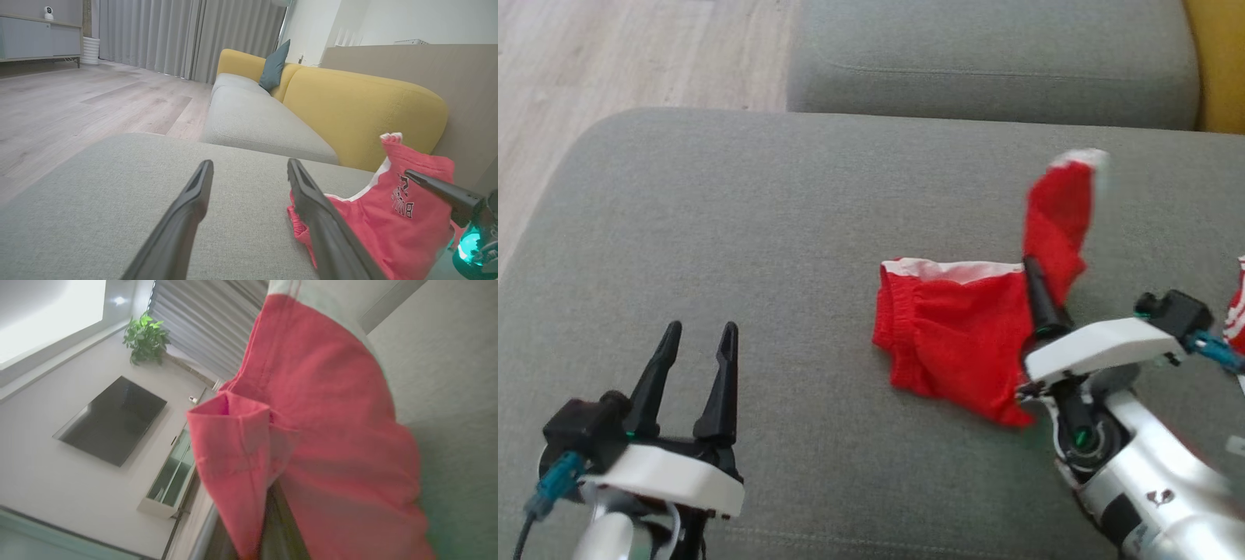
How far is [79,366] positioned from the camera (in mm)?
2549

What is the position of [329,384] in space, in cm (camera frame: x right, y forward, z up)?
(4.8, 11.6, 3.1)

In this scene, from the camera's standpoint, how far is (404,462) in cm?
12.4

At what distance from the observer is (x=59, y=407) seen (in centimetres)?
216.3

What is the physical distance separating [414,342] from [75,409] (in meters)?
3.062

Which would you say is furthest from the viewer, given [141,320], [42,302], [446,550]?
[141,320]

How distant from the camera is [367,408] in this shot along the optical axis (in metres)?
0.117

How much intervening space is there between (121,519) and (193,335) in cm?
335.5

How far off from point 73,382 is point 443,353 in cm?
336.0

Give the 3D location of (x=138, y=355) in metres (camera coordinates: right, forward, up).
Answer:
(-1.804, 3.065, 1.302)

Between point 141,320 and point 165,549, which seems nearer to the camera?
point 165,549

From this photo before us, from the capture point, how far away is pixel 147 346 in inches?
120.61

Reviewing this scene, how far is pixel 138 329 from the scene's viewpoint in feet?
9.801

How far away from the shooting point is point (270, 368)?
0.115m

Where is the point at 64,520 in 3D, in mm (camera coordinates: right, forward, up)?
(-1723, 1706, -800)

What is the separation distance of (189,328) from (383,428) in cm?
425.4

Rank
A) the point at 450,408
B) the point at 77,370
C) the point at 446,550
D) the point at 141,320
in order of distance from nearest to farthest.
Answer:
the point at 446,550
the point at 450,408
the point at 77,370
the point at 141,320

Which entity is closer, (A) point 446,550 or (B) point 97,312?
(A) point 446,550

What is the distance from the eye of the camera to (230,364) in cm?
405.6

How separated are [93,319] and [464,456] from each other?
388.8cm

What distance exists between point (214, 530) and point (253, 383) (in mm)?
80

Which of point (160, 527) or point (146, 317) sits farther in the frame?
point (146, 317)

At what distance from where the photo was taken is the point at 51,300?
1.964 meters
